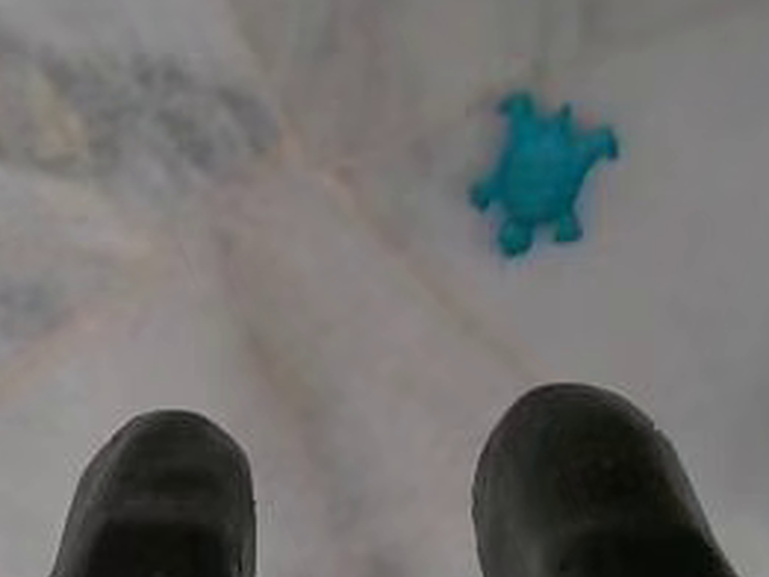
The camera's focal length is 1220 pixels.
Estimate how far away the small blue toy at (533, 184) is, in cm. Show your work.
Physical size: about 9.4 cm
Endpoints: (501, 254), (570, 104)
Size in the image = sqrt((570 - 501)^2 + (254 - 104)^2) = 165 px
Distance = focal length * physical size / size in the image = 1220 * 9.4 / 165 = 69.5 cm
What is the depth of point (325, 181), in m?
0.685
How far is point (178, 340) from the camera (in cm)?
67.3
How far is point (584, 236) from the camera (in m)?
0.684
